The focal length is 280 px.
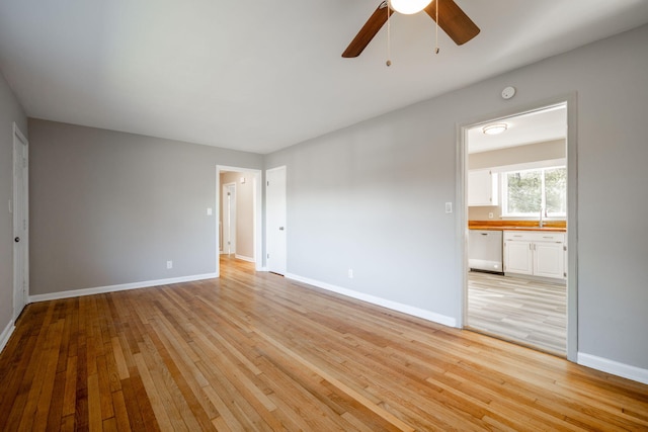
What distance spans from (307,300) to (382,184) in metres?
1.86

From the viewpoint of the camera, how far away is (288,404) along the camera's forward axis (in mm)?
1756

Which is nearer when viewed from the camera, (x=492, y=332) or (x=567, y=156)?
(x=567, y=156)

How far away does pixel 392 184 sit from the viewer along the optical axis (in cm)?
357

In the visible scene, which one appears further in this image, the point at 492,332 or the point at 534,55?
the point at 492,332

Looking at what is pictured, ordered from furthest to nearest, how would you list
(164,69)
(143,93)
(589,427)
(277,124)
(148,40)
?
1. (277,124)
2. (143,93)
3. (164,69)
4. (148,40)
5. (589,427)

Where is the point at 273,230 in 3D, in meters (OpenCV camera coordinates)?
(-1.03, 0.29, 5.86)

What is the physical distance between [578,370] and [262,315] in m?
2.89

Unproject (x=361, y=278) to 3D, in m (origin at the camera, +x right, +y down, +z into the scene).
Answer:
(0.53, 0.87, 3.96)

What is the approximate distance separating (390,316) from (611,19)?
10.1 feet

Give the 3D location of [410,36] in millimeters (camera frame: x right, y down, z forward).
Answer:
(640, -1326, 2104)

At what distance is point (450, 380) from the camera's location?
2.01 m

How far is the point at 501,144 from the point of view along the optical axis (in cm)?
538

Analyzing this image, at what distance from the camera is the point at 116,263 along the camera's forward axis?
14.4ft

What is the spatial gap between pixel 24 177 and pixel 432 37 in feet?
16.2

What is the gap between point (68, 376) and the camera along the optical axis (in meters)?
2.06

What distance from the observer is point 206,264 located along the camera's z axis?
17.3 ft

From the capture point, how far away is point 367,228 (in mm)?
3887

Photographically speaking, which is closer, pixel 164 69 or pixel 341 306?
pixel 164 69

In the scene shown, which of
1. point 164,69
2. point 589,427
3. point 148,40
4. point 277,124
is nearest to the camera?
point 589,427

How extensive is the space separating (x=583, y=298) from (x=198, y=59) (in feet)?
12.1

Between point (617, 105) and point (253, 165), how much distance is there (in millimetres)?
5263

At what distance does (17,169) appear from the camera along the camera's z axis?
3363mm
